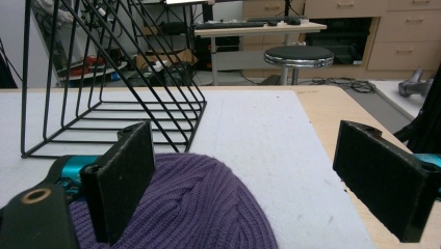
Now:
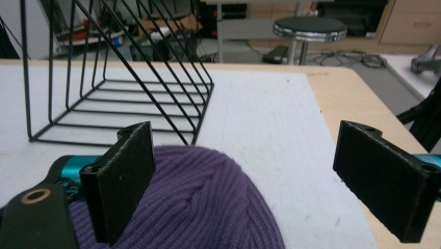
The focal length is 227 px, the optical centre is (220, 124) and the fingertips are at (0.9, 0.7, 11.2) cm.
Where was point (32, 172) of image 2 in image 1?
[22, 185]
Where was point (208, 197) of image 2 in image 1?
[198, 198]
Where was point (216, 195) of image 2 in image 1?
[207, 195]
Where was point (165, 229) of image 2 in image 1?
[154, 229]
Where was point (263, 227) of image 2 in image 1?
[254, 223]
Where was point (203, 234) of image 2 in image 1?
[192, 233]
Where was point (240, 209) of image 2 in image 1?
[230, 204]
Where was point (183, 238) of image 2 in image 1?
[172, 237]
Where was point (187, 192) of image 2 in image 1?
[177, 193]
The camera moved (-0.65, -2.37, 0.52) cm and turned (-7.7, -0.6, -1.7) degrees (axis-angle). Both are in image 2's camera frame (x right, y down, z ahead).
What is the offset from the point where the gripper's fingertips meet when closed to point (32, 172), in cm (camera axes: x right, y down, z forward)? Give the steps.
In image 1: (22, 185)
Lens distortion: small
With the camera's turn undone = (22, 185) rotated by (7.7, 0.6, 1.7) degrees = (30, 147)
Disparity in y = 147 - 172 = -25 px
Pixels from centre = 147 - 124 = 23 px
Depth = (focal length * move down - pixels from centre * move ahead) / disparity = (227 * (-2.37) - 23 * 0.52) / (-25) = (-537.99 - 11.96) / (-25) = -549.95 / (-25) = 22.0 cm
Right of the camera ≈ -18.4 cm
Down from the camera ≈ 4.8 cm
Offset = (right, down, depth) - fingertips = (-18.4, 4.8, 22.0) - (0.9, 0.7, 11.2) = (-19.3, 4.1, 10.8) cm
Is that point where the fingertips would close? no
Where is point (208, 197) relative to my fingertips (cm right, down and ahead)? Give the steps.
In image 1: (198, 198)
Lens distortion: small
With the camera's turn undone = (198, 198) rotated by (7.7, 0.6, 1.7) degrees = (199, 165)
Disparity in y = 165 - 197 = -32 px
Pixels from centre = 165 - 124 = 41 px
Depth = (focal length * move down - pixels from centre * move ahead) / disparity = (227 * (-2.37) - 41 * 0.52) / (-32) = (-537.99 - 21.32) / (-32) = -559.31 / (-32) = 17.5 cm
Right of the camera = (x - centre x) * depth / focal length = (208 - 220) * 17.5 / 227 = -0.9 cm
Down from the camera = (y - centre y) * depth / focal length = (197 - 124) * 17.5 / 227 = 5.6 cm
Offset = (right, down, depth) - fingertips = (-0.9, 5.6, 17.5) - (0.9, 0.7, 11.2) = (-1.8, 4.9, 6.3) cm
Is that point where the fingertips would close? no
